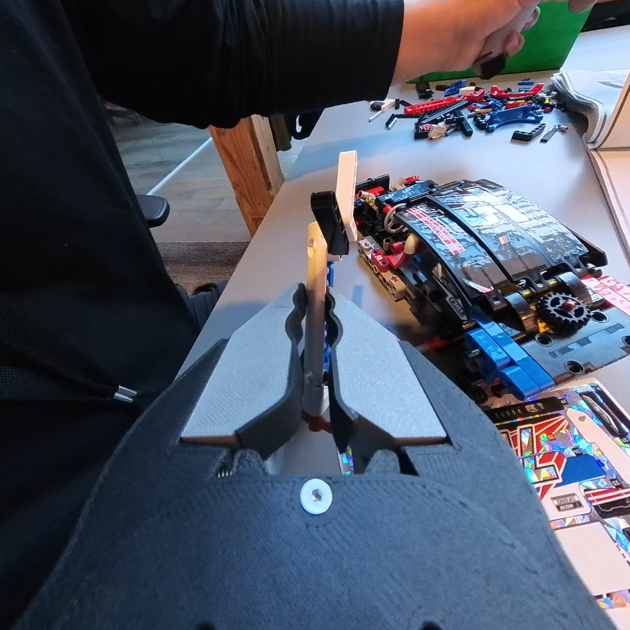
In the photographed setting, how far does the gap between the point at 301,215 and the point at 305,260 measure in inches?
3.32

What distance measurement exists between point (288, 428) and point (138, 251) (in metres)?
0.230

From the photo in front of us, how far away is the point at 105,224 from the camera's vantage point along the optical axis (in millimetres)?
197

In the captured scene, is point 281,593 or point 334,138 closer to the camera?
point 281,593

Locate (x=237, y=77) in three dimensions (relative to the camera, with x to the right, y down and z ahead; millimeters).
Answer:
(-84, -256, 285)

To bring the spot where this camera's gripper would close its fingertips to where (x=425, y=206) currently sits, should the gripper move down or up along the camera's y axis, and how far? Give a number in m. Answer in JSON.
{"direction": "up", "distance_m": 0.061}

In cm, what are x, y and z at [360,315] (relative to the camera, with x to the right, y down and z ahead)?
(1.9, 0.0, 11.0)

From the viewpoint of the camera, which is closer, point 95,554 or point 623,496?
point 95,554

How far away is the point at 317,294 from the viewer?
12.7 centimetres

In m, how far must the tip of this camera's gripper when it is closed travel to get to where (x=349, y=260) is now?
0.118

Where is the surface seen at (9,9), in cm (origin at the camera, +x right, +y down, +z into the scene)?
(-16.7, -16.7, 14.4)

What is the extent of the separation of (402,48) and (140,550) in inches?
17.06

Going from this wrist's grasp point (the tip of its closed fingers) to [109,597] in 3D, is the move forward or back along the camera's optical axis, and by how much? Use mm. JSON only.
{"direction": "back", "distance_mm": 114}

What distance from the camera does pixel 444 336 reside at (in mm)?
172

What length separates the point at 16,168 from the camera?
144mm

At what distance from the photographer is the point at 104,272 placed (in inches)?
7.85

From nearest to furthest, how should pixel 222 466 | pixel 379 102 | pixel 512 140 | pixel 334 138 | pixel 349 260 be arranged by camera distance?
1. pixel 222 466
2. pixel 349 260
3. pixel 512 140
4. pixel 334 138
5. pixel 379 102

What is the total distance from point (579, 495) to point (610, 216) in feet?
0.825

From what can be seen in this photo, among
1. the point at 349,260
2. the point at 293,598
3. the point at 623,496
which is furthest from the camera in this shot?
the point at 349,260

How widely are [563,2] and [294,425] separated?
73.5cm

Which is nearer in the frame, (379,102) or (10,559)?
(10,559)

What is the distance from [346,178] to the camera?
0.439ft

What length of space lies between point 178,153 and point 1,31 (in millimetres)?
3103

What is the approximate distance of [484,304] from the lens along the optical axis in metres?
0.147

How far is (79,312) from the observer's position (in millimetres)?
181

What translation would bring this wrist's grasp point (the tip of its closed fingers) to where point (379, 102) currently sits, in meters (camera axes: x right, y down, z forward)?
(0.121, -0.385, 0.344)

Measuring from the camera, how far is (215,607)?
0.124 ft
